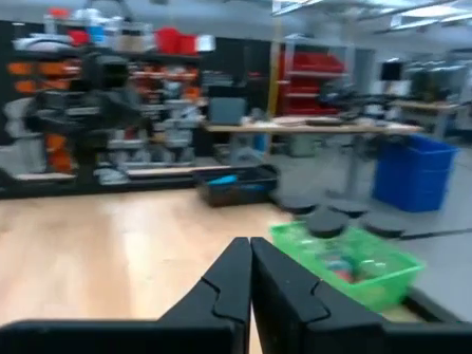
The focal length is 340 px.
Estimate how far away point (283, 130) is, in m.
2.32
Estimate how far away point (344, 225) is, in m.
0.35
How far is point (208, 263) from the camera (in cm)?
47.4
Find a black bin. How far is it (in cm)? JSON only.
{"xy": [249, 190], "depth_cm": 68.8}
